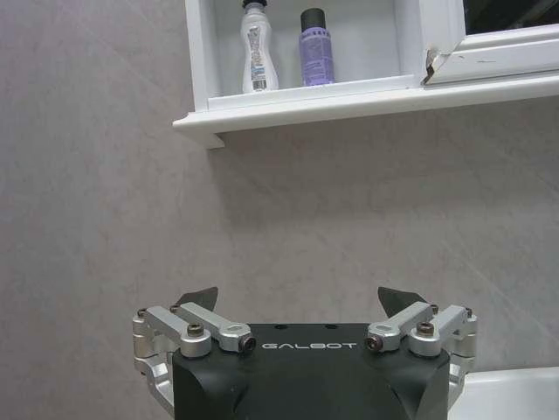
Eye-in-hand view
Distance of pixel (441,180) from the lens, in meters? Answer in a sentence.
The z-distance from the camera to pixel (441,180) is 0.50m.
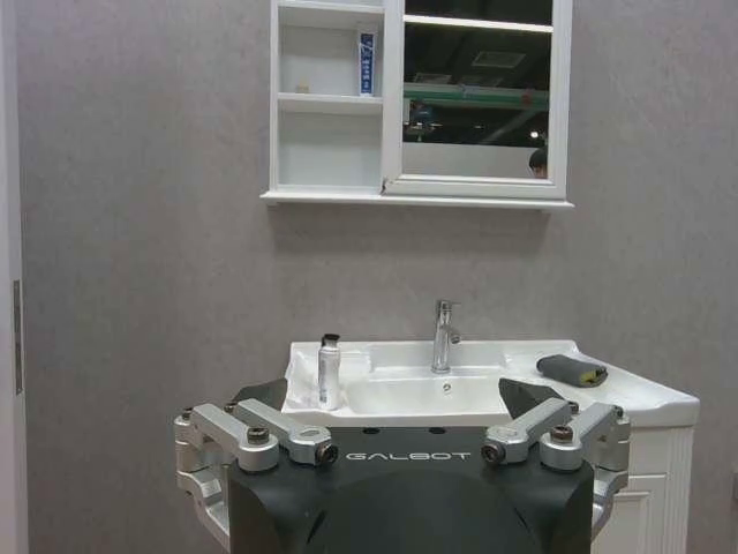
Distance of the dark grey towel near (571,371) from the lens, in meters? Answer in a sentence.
The z-distance from the camera to the dark grey towel near (571,371) is 1.11m.
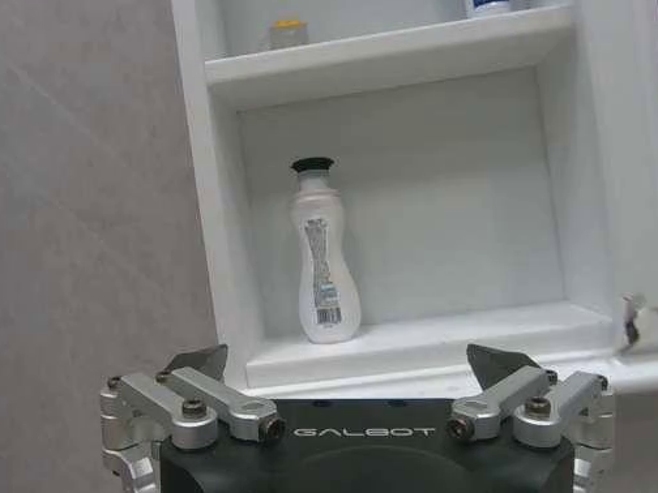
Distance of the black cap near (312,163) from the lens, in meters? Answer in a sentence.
The z-distance from the camera to the black cap near (312,163) is 0.41m.
